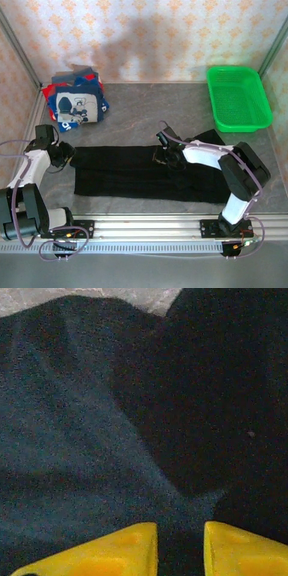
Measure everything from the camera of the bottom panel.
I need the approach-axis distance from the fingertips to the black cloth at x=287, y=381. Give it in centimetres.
0.9 cm

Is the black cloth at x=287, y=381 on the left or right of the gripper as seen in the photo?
Right

